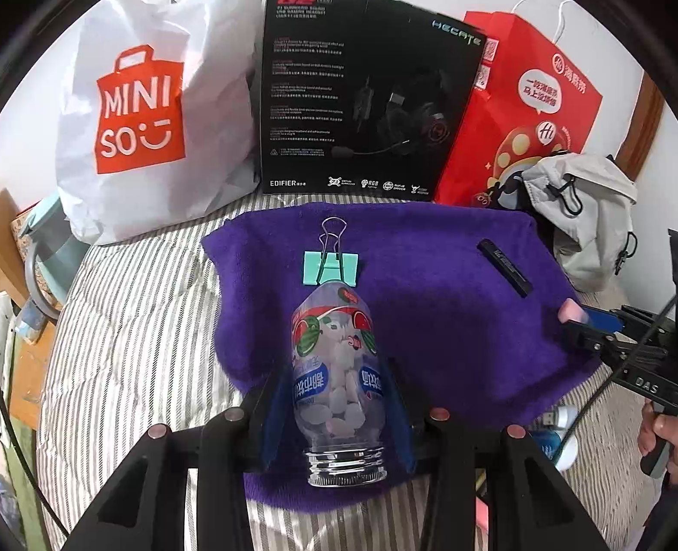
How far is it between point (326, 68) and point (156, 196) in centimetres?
18.8

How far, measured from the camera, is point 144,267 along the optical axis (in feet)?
0.677

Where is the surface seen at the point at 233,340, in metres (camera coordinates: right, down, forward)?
(-0.059, 0.036, 0.138)

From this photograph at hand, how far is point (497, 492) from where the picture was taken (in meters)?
0.045

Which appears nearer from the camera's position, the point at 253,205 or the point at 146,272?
the point at 146,272

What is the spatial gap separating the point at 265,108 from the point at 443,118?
0.592 feet

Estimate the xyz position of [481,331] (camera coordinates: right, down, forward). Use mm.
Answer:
(122, 46, 199)

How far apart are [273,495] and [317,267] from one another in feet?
0.515

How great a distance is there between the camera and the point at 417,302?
21.1cm

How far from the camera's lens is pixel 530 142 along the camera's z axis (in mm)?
224

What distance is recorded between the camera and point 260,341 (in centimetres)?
14.7

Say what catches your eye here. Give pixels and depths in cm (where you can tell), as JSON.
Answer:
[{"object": "brown wooden post", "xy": [641, 121]}, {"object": "striped quilted bed", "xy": [137, 325], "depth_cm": 16.9}]

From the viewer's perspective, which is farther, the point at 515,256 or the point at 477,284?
the point at 515,256

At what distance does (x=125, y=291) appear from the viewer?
0.613 feet

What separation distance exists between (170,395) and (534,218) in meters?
0.436

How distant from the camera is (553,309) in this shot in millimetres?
227

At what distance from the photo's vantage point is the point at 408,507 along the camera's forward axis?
114 mm

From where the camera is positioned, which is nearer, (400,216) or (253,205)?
(400,216)
